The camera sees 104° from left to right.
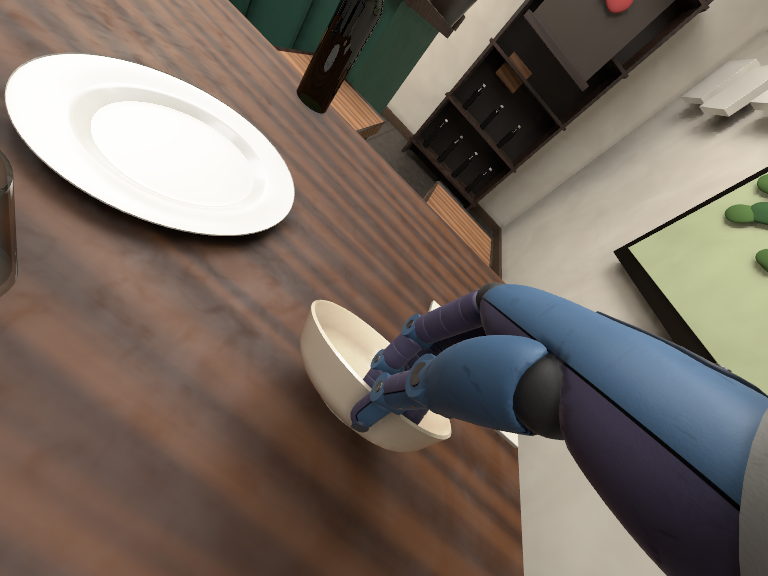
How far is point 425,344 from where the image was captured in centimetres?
17.4

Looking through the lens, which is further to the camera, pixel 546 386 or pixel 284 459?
pixel 284 459

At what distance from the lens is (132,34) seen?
1.341 ft

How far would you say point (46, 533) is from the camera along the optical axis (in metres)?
0.161

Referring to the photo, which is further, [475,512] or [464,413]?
[475,512]

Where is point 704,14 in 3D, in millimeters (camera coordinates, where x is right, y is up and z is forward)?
(2637, 2250, 2458)

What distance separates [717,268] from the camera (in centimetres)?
123.9

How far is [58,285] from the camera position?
219 millimetres

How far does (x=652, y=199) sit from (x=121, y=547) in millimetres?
2803

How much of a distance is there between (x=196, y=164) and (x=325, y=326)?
0.258 metres

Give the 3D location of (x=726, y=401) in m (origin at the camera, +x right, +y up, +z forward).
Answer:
(0.059, -0.020, 0.052)

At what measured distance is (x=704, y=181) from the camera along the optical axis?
1.778m

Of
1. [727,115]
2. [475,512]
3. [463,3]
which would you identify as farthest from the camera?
[727,115]

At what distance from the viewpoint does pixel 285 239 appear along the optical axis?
15.22 inches

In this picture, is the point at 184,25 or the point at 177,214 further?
the point at 184,25

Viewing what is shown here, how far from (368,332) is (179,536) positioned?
0.202 m

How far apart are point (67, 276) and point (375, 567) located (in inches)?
13.28

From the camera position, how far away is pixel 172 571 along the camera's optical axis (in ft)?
0.595

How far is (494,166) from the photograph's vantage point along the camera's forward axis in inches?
132.38

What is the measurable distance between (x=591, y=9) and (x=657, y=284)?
81.47 inches

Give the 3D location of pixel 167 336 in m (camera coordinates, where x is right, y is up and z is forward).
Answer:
(-0.178, -0.040, 0.245)

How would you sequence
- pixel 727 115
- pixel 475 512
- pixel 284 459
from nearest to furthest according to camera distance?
pixel 284 459
pixel 475 512
pixel 727 115

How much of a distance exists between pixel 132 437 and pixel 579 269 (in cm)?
244.8
